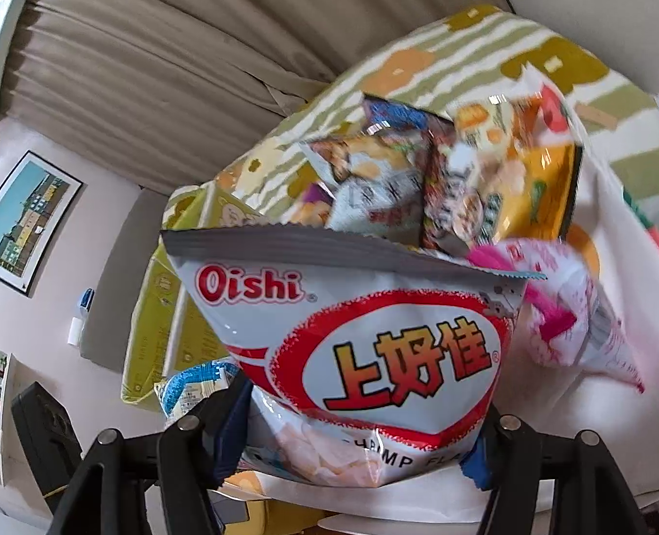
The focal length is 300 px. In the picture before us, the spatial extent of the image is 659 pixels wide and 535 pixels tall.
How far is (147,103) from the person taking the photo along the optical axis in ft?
3.944

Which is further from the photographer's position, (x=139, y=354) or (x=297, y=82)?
(x=297, y=82)

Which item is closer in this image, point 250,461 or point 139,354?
point 250,461

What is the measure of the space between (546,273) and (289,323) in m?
0.134

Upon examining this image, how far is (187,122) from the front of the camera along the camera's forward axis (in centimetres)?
137.0

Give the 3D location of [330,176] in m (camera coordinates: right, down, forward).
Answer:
(0.001, -0.082, 0.261)

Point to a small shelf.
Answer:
[6, 413]

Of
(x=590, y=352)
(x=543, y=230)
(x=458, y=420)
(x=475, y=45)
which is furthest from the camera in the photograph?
(x=475, y=45)

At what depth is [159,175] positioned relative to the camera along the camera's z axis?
157.4cm

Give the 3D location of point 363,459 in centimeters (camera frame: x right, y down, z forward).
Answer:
(0.9, 5.2, 6.9)

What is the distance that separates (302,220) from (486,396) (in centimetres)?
24.4

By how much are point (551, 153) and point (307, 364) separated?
0.633ft

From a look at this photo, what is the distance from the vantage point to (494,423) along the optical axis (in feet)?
0.231

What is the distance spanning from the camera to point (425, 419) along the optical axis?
0.064 m

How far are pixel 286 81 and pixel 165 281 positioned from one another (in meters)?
1.096

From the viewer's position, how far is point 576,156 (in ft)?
0.439

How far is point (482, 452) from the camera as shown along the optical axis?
0.063 m

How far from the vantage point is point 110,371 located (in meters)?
1.104
